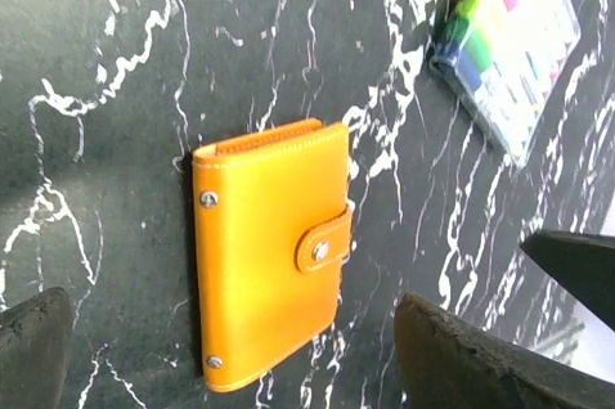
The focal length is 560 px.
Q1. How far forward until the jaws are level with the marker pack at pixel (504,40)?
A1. 7.8 inches.

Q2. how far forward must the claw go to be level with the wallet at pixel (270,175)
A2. 2.8 inches.

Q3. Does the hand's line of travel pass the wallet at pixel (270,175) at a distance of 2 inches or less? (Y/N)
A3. Y.

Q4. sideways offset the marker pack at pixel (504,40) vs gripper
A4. 5.9 inches to the right.

